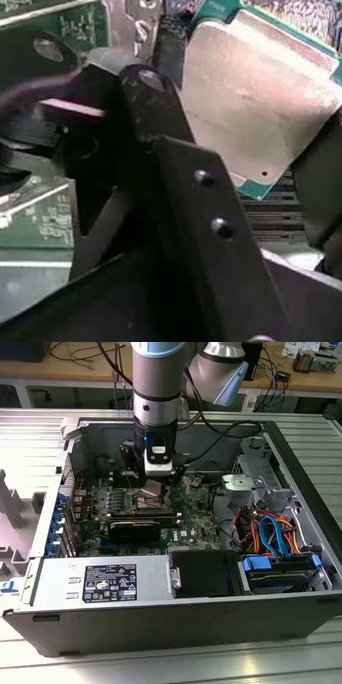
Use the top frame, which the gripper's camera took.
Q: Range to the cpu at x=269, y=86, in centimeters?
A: 14.3 cm
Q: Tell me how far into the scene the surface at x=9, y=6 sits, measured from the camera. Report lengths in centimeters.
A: 18.6 cm
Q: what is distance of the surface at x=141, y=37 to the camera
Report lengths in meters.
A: 0.183 m
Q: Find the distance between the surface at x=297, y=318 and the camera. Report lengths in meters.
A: 0.083 m
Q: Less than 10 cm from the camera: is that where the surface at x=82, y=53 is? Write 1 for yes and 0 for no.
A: 0
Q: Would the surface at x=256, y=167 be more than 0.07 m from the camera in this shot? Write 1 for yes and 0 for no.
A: 1
